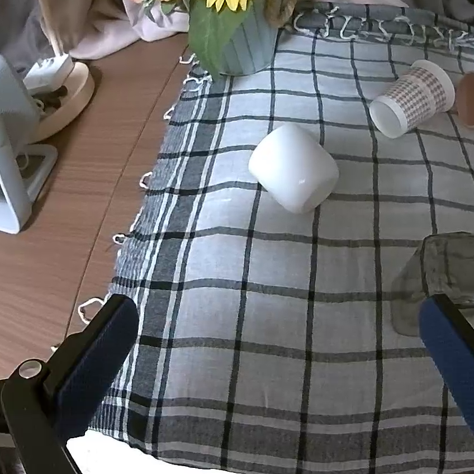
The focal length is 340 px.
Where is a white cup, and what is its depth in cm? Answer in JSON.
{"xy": [293, 167], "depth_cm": 29.8}
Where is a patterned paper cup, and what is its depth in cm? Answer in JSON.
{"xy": [413, 97], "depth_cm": 35.3}
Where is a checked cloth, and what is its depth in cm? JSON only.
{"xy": [282, 323], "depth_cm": 27.7}
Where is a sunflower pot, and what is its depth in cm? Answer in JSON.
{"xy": [240, 40], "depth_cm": 41.5}
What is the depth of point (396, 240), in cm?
31.5
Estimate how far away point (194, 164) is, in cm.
37.8
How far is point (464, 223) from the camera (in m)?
0.32
